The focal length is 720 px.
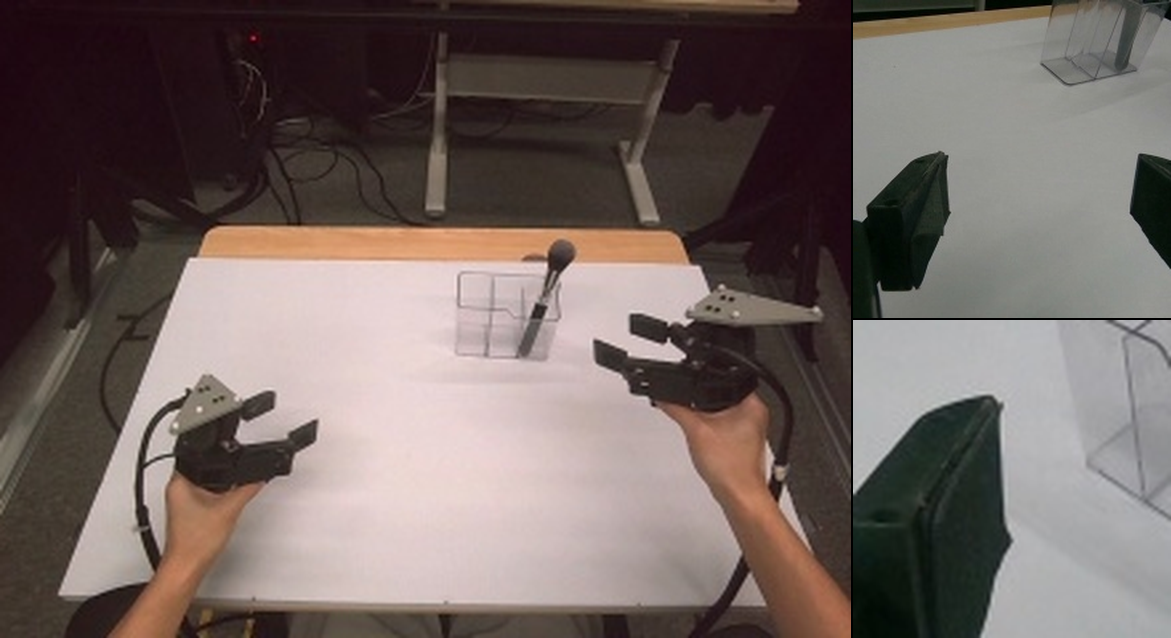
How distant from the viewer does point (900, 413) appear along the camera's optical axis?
41.0 cm

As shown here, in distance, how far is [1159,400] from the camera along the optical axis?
0.266m

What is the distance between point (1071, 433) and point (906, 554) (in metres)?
0.302

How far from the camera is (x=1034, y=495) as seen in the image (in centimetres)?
34.8

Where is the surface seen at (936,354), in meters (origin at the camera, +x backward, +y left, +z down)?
(-0.443, 0.044, -0.076)

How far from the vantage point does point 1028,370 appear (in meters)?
0.414

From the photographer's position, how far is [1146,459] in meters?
0.302

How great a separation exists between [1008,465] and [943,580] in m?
0.285

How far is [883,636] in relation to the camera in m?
0.079

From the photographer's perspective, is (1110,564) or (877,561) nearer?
(877,561)

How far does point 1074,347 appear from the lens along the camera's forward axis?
294mm

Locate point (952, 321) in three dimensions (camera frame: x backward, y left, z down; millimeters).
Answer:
(-464, 36, -101)

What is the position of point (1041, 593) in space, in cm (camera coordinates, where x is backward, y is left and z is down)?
(-30.9, -1.4, 4.9)

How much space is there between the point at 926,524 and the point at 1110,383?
221mm

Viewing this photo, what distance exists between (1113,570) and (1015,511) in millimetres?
59

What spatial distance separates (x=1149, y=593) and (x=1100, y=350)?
10.3 centimetres

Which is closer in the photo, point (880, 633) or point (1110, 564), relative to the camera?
point (880, 633)

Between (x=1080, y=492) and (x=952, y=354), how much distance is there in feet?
0.473

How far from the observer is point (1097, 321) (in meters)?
0.267

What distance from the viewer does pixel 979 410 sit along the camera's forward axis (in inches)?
3.86

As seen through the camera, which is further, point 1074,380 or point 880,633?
point 1074,380
